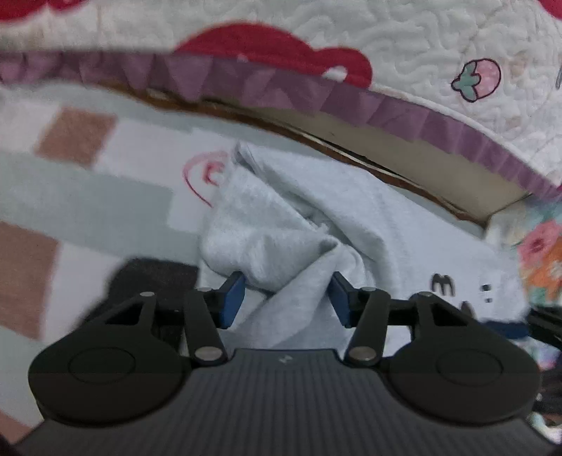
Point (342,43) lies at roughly 0.208 m from the camera.
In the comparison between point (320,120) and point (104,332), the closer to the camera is point (104,332).
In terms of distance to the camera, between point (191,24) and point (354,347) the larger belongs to point (191,24).
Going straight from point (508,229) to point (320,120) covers 0.484 m.
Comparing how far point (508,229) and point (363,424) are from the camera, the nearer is point (363,424).
